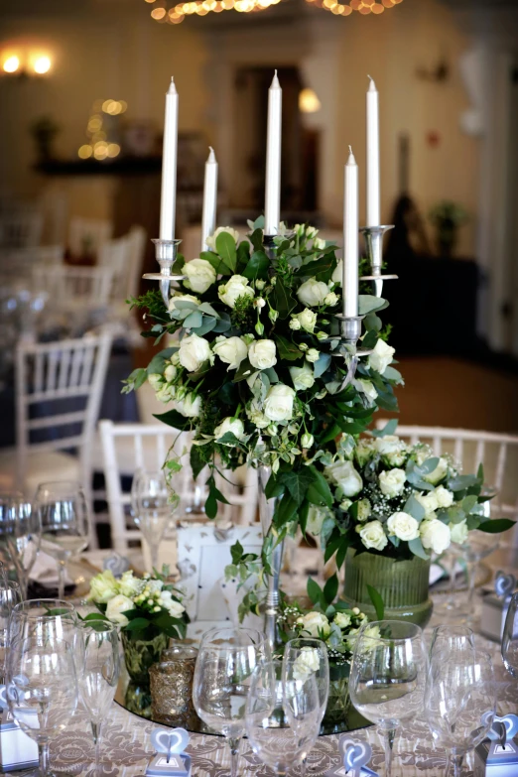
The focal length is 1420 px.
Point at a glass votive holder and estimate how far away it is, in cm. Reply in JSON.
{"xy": [174, 688], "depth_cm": 196.1}
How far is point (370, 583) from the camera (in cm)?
210.9
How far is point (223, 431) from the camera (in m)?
1.906
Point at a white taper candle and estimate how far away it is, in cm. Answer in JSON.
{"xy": [351, 237], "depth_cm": 180.6}
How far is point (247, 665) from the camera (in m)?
1.721
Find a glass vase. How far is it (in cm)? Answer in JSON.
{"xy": [389, 585], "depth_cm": 210.3}
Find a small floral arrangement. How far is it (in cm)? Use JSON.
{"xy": [399, 500], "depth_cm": 208.4}
